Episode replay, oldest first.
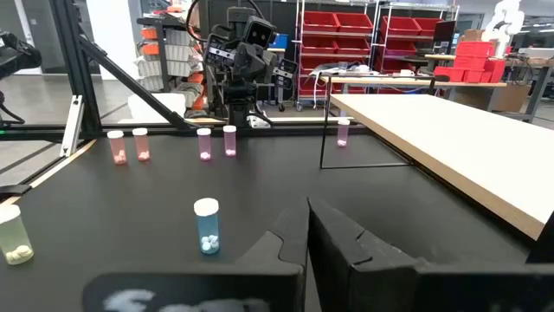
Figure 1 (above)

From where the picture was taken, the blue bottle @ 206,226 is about 0.3 m away.
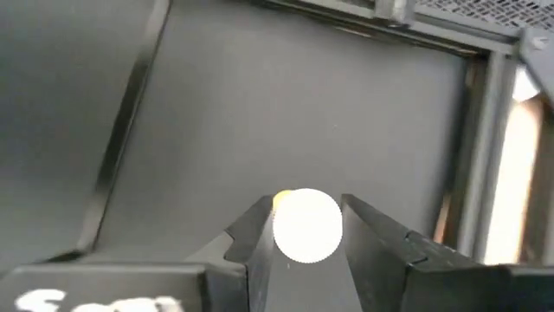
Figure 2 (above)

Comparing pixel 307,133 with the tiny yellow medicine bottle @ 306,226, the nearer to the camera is the tiny yellow medicine bottle @ 306,226.
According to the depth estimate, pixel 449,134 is 0.2 m from the camera.
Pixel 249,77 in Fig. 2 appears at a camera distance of 0.2 m.
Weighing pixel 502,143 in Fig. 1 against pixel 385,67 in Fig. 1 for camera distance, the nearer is pixel 502,143 in Fig. 1.
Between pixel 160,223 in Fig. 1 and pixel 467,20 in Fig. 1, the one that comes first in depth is pixel 160,223 in Fig. 1.
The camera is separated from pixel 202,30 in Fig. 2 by 0.2 m.
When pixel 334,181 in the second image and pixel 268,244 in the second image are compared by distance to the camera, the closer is pixel 268,244 in the second image.
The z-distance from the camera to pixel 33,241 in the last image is 0.2 m.
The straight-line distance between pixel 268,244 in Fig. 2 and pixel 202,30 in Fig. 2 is 0.2 m.
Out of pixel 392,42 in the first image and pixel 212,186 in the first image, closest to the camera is pixel 212,186 in the first image.
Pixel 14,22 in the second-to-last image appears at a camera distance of 3.9 m.
